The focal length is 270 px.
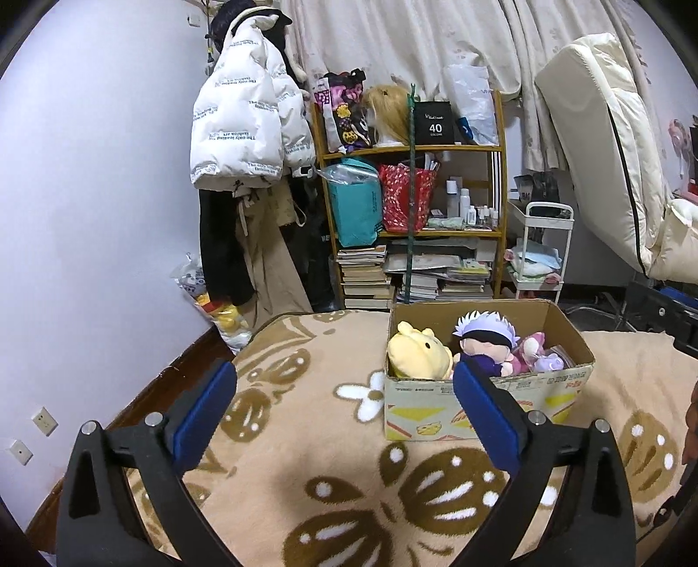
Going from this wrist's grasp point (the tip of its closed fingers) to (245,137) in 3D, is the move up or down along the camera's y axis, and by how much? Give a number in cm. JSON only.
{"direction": "up", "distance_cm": 45.2}

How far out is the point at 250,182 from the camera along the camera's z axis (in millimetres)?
817

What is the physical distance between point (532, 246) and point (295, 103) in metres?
1.016

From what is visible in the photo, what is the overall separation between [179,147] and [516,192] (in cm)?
145.7

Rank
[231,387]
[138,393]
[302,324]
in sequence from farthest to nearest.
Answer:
[138,393] > [302,324] > [231,387]

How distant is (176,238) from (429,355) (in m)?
1.124

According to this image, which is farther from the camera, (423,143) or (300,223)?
(300,223)

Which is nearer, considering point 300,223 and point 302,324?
point 302,324

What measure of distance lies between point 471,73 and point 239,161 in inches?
34.25

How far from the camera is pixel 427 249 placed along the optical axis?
106.9cm

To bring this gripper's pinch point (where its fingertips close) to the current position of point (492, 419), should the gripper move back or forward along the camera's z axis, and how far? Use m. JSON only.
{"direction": "back", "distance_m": 0.061}

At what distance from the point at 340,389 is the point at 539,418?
1.097ft

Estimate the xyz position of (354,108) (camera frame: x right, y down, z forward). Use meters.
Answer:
(0.035, -0.652, 0.845)

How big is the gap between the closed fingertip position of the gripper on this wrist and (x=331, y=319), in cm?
43.2

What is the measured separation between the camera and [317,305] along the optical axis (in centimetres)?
126.6

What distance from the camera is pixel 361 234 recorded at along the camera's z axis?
100.4cm

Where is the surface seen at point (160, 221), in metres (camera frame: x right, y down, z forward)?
(-0.761, -0.261, 0.898)

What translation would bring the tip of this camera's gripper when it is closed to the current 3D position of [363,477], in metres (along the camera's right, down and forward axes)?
(0.020, 0.176, 0.109)

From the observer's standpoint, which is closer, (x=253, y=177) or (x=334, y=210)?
(x=253, y=177)

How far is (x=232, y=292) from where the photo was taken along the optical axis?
39.38 inches

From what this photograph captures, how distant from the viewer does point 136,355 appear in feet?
2.692

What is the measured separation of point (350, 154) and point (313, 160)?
137 millimetres

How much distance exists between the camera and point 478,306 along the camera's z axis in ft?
1.099

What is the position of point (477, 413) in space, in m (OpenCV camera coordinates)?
(0.048, 0.047, 0.081)

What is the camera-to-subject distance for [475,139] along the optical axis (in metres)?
0.785

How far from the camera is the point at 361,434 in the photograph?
0.292 metres

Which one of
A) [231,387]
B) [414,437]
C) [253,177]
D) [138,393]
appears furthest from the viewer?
[138,393]
